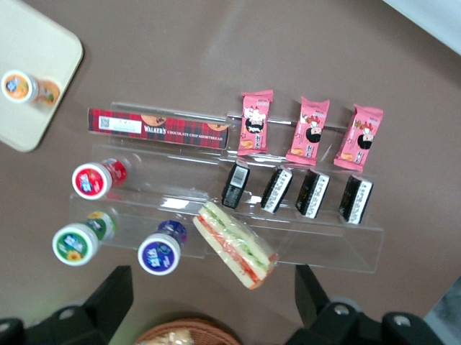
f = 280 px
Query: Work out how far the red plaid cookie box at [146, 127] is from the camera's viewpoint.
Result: 18.4 inches
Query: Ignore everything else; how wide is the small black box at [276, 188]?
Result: 1.3 inches
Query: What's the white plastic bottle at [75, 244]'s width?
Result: 2.0 inches
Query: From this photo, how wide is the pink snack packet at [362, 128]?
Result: 2.0 inches
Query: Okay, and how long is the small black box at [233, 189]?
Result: 3.1 inches
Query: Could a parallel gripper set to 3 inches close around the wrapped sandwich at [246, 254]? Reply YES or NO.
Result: YES
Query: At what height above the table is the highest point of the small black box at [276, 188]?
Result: 5.7 inches
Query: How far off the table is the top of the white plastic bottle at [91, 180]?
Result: 6.8 inches
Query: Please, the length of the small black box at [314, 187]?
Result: 2.9 inches
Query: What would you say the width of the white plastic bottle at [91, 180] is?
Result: 2.0 inches
